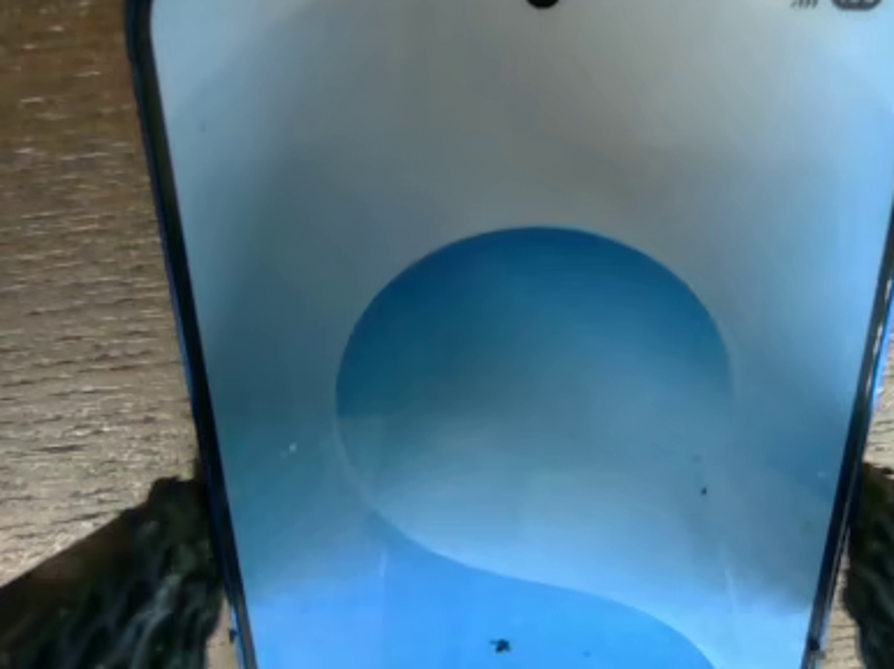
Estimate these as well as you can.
Input: Tell me the distance from the viewpoint to the phone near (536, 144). I need it in inches. Just the number.
Output: 2.8
Input: Homework: given the wrist camera view, must the robot's hand move up or down to point directly at the phone?
Output: up
